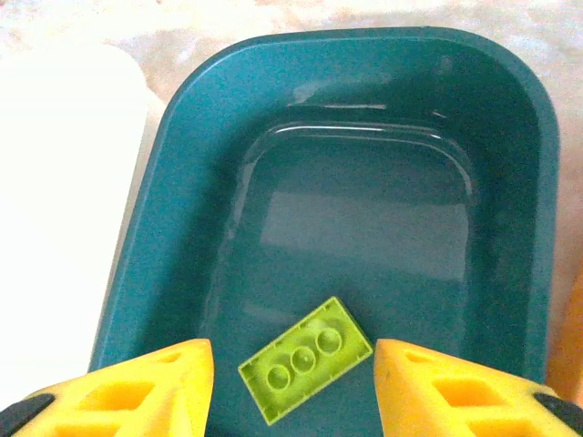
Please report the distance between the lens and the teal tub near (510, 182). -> ~142 mm
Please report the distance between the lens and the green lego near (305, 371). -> ~174 mm
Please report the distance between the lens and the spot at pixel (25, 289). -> ~263 mm
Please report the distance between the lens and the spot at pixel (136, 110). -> ~182 mm
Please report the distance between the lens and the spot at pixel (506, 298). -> ~131 mm
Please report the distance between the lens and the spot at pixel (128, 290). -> ~164 mm
